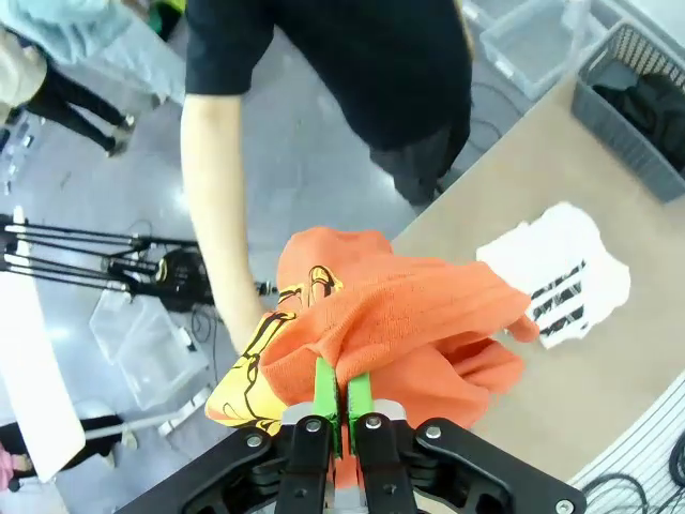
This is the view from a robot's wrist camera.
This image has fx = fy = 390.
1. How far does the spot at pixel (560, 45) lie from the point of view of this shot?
1.41 m
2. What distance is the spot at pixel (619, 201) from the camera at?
0.59 m
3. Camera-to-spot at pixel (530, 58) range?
1.46 m
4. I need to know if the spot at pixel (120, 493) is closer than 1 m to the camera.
nope
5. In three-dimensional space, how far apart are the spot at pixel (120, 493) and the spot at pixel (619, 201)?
3.12 m
